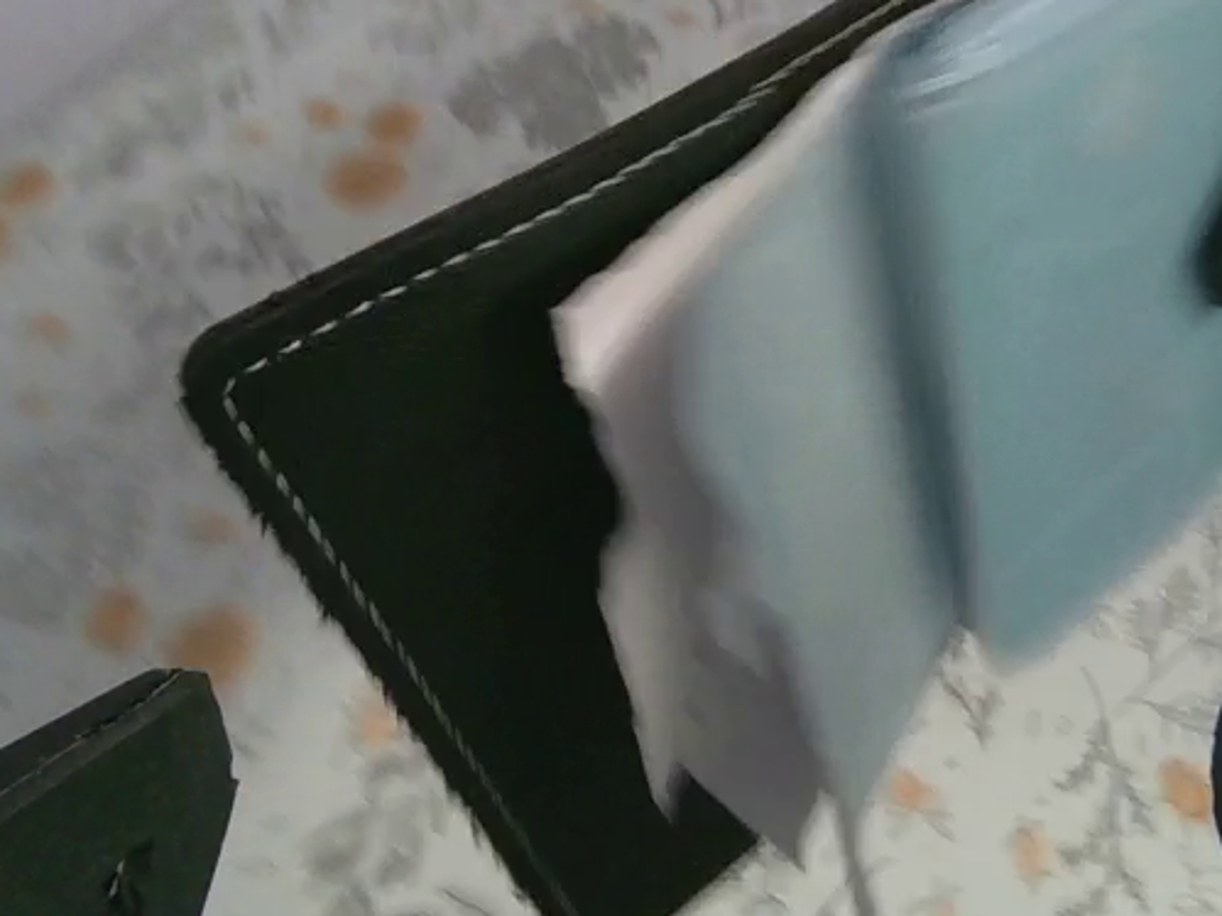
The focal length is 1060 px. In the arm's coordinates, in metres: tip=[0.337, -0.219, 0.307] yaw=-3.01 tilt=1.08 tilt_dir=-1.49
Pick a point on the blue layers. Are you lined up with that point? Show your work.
Blue layers: at (1059, 307)
Spot straight below the gripper: (688, 866)
Offset right in the image ≈ 0.041 m
Offset up in the image ≈ 0.051 m
Image right, in the arm's axes = (cos(yaw), sin(yaw)) = (cos(-3.01), sin(-3.01)) = (-0.991, -0.131)
Image up, in the arm's axes = (-sin(yaw), cos(yaw)) = (0.131, -0.991)
Move = offset right × image right + offset up × image up = 0.041 × (-0.991, -0.131) + 0.051 × (0.131, -0.991) = (-0.034, -0.056) m
New position = tip + move = (0.337, -0.219) + (-0.034, -0.056) = (0.303, -0.275) m
Distance to move = √((-0.034)² + (-0.056)²) = 0.066 m
Lined up (within 0.02 m)? 0.066 ≥ 0.02, so no
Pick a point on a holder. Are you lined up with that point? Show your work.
Holder: at (422, 503)
Spot straight below the gripper: (688, 866)
Offset right in the image ≈ -0.029 m
Offset up in the image ≈ 0.020 m
Image right, in the arm's axes = (cos(yaw), sin(yaw)) = (cos(-3.01), sin(-3.01)) = (-0.991, -0.131)
Image up, in the arm's axes = (-sin(yaw), cos(yaw)) = (0.131, -0.991)
Move = offset right × image right + offset up × image up = -0.029 × (-0.991, -0.131) + 0.020 × (0.131, -0.991) = (0.031, -0.016) m
New position = tip + move = (0.337, -0.219) + (0.031, -0.016) = (0.368, -0.235) m
Distance to move = √(0.031² + (-0.016)²) = 0.035 m
Lined up (within 0.02 m)? 0.035 ≥ 0.02, so no
